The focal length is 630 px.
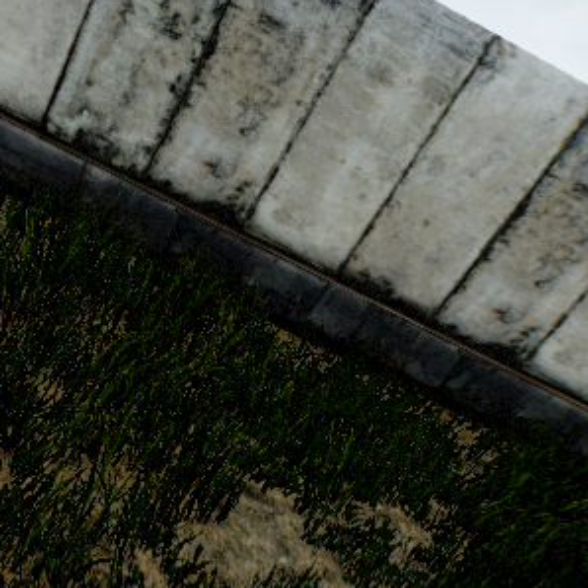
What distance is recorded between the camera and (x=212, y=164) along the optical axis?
21.9ft

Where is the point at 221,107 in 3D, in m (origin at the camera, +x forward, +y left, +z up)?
(6.41, 0.77, 1.96)

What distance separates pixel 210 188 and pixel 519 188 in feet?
10.6

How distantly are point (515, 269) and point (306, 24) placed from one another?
3.54 meters

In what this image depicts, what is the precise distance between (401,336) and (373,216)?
1540mm

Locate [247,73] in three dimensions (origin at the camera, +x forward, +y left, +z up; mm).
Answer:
(6277, 496, 2260)

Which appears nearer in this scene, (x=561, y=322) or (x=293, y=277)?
(x=293, y=277)

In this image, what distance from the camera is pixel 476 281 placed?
297 inches

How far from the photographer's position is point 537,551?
18.8ft

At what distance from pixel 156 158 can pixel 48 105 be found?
1.29 m

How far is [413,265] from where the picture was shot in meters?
7.40

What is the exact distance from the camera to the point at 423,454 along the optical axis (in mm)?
6717

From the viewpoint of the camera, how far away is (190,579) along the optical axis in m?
4.05

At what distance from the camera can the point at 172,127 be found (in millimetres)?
6457

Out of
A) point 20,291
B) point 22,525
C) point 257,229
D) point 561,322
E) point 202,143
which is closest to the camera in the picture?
point 22,525

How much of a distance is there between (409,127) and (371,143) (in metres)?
0.40

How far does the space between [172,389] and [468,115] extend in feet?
13.5

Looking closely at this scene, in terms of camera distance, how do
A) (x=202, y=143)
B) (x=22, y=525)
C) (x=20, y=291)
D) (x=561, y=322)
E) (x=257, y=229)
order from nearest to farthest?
(x=22, y=525) < (x=20, y=291) < (x=202, y=143) < (x=257, y=229) < (x=561, y=322)

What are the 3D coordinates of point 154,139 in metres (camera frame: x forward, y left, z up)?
(6.50, 1.51, 1.68)

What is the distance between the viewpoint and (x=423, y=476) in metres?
6.04

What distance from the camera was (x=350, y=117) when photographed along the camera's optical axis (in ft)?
21.6

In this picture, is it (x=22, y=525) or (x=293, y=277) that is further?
(x=293, y=277)

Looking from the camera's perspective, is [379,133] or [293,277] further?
[293,277]
